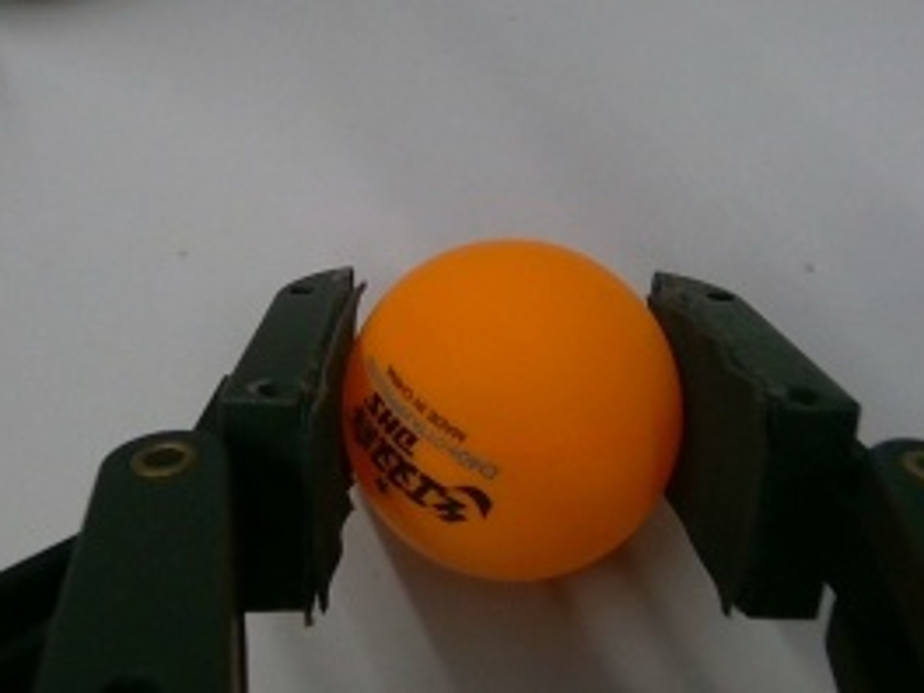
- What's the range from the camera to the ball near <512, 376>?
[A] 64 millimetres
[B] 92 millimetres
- [A]
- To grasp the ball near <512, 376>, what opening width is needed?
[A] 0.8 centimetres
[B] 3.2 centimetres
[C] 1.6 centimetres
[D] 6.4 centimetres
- [B]
